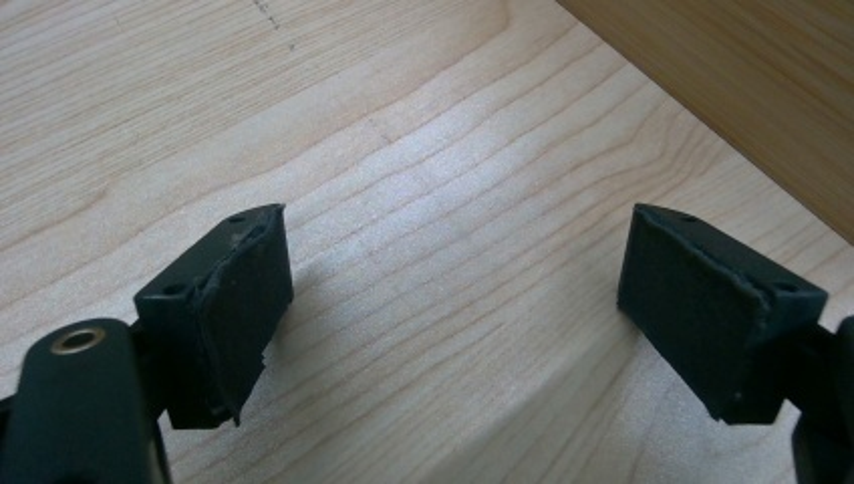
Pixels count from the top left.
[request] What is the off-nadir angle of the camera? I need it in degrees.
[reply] About 24 degrees
